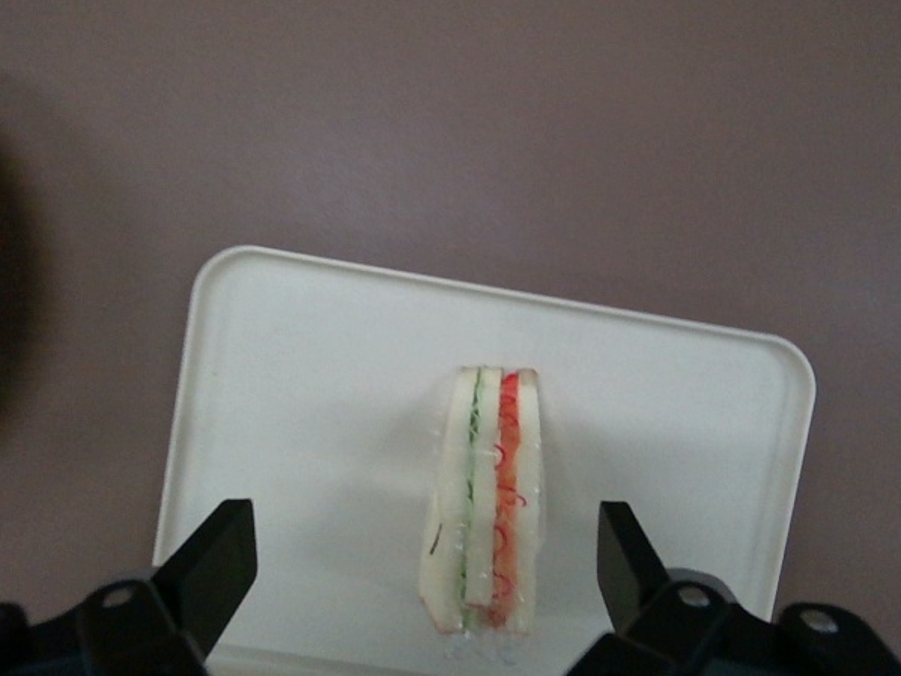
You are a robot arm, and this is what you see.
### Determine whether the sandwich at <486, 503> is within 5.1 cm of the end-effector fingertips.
nope

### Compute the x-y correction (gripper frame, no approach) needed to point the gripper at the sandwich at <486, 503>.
1.8 cm to the right, then 5.4 cm down

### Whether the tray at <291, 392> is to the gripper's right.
nope

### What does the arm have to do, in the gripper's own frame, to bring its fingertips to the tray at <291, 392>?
9.9 cm to the left, then 2.2 cm down, then 19.0 cm forward

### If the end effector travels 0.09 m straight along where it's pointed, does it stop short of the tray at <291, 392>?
yep

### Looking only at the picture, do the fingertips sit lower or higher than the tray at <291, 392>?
lower

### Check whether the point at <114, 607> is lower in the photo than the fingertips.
yep

